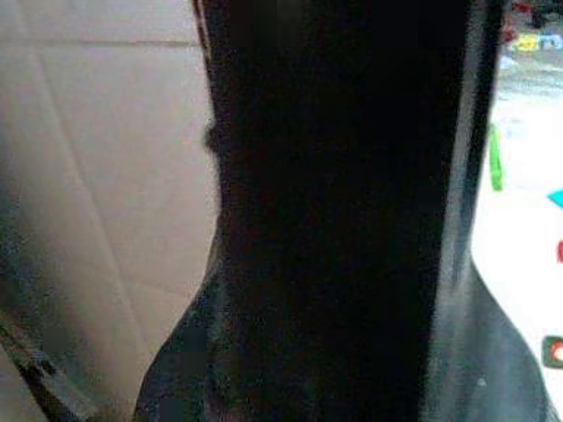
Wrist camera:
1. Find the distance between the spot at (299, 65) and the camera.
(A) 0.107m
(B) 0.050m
(B) 0.050m
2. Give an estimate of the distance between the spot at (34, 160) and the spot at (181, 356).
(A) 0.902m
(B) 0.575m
(B) 0.575m
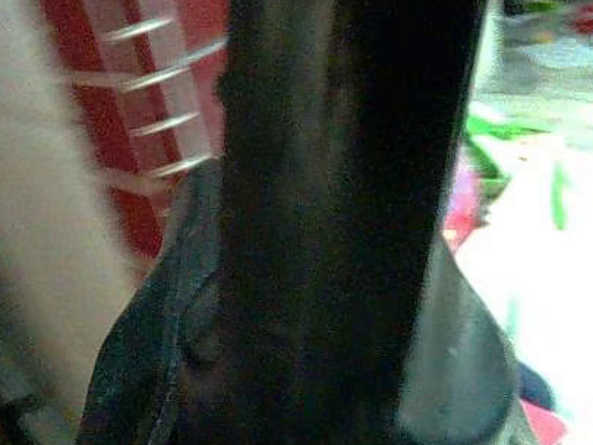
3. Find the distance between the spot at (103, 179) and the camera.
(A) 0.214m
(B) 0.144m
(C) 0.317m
(C) 0.317m
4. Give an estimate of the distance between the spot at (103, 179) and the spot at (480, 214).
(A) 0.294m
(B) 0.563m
(B) 0.563m
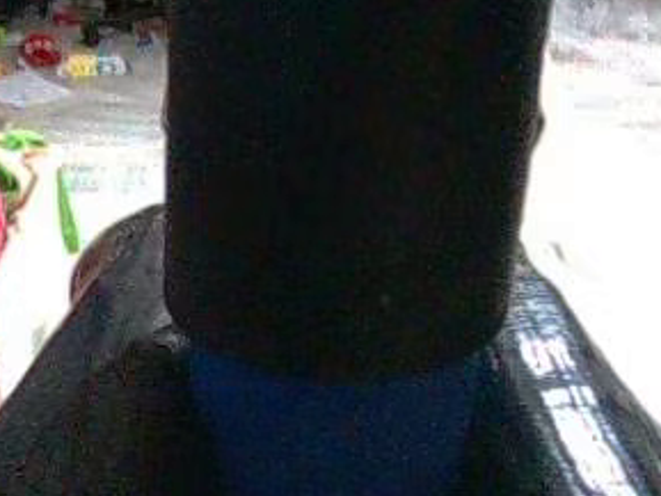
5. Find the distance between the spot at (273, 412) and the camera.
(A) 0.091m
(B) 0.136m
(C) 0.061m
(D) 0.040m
(C) 0.061m
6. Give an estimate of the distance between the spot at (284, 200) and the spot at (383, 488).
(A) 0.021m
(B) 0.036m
(A) 0.021m
